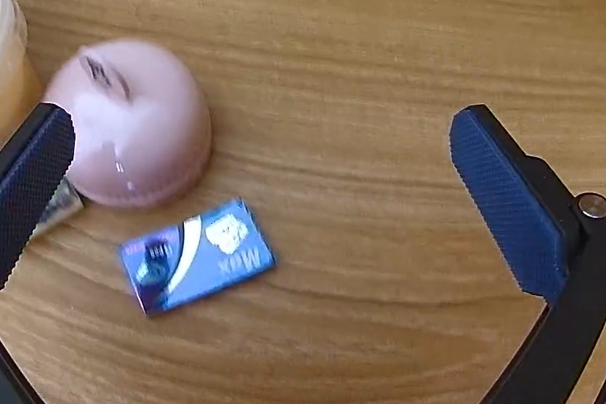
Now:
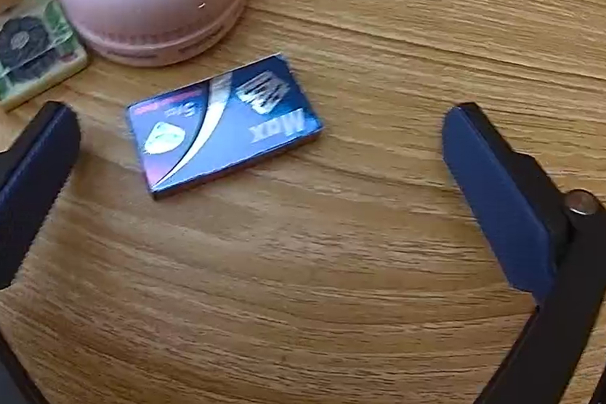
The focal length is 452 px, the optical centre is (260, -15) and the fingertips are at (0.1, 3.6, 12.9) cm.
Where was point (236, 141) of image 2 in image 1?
[207, 274]
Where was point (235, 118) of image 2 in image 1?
[205, 257]
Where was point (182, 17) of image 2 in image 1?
[157, 178]
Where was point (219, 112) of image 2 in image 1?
[193, 252]
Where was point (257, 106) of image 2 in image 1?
[223, 247]
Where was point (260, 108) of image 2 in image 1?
[225, 248]
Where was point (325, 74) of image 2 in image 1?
[280, 211]
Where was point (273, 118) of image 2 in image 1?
[236, 256]
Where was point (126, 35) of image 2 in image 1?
[112, 194]
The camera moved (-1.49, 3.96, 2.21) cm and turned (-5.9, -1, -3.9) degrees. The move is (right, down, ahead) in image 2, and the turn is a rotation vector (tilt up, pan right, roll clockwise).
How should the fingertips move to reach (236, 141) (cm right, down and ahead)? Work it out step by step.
Same point in image 1: (207, 274)
Lens distortion: too large to triangulate
Depth ≈ 11.3 cm
Right of the camera ≈ -0.6 cm
Down from the camera ≈ 4.1 cm
From the fingertips = (right, down, depth) - fingertips = (-0.6, 4.1, 11.3) - (0.1, 3.6, 12.9) = (-0.7, 0.5, -1.6) cm
Would the fingertips close on that exact spot? yes
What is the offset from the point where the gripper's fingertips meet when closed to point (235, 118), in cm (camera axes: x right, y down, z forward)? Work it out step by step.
Same point in image 1: (205, 257)
Lens distortion: too large to triangulate
Depth ≈ 11.8 cm
Right of the camera = (x - centre x) · depth / focal length = (235 - 260) · 11.8 / 452 = -0.7 cm
Down from the camera = (y - centre y) · depth / focal length = (118 - (-15)) · 11.8 / 452 = 3.5 cm
From the fingertips = (right, down, depth) - fingertips = (-0.7, 3.5, 11.8) - (0.1, 3.6, 12.9) = (-0.8, -0.1, -1.1) cm
Would the fingertips close on that exact spot? yes
